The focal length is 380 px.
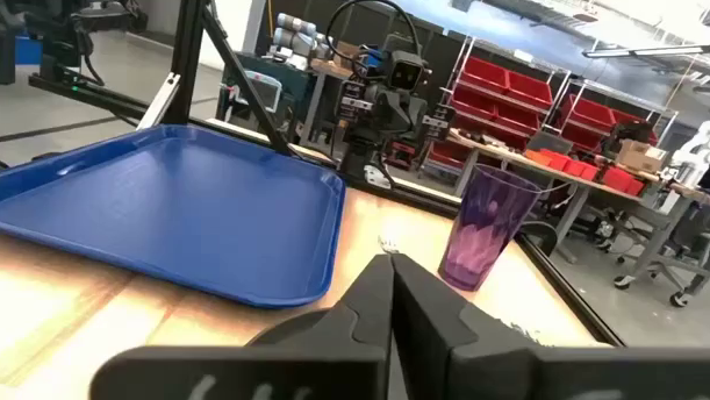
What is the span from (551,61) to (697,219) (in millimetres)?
2376

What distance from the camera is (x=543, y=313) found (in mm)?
506

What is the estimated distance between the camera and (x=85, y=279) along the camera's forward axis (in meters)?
0.300

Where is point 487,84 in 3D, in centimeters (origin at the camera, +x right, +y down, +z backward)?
(130.4, -113.8, -370.5)

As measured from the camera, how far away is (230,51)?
0.668 m

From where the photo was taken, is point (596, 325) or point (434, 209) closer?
point (596, 325)

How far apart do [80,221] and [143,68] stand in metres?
4.171

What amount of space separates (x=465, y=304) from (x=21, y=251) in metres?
0.380

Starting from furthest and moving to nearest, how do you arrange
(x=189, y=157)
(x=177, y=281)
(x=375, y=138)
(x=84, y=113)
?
(x=84, y=113) > (x=375, y=138) > (x=189, y=157) > (x=177, y=281)

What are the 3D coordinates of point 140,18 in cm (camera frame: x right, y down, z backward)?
(-49.8, -42.1, -86.1)

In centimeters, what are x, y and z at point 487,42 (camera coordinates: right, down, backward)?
(144.5, -171.8, -410.3)

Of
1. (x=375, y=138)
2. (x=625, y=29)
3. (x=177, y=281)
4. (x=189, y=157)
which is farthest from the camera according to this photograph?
(x=625, y=29)

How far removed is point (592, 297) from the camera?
9.080ft

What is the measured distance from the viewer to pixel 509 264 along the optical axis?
627 millimetres

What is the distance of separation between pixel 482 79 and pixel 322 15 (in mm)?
1707

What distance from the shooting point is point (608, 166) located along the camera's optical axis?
327.2 cm

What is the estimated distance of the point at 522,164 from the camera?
3218 mm

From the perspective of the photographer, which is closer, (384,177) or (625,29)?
(384,177)

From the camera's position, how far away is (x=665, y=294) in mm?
3323

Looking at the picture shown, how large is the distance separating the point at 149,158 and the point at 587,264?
380.2cm

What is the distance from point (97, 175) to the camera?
0.461 meters

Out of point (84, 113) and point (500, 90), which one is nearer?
point (84, 113)

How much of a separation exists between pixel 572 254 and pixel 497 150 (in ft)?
4.315
